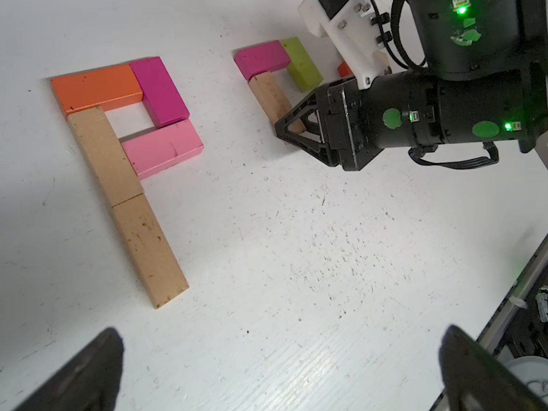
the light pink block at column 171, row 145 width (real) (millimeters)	31
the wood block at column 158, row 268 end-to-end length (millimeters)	74
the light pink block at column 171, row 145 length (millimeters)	57
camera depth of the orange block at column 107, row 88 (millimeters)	263
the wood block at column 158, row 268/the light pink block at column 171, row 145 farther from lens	light pink block
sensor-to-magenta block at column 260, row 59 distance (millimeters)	353
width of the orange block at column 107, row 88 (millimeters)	31
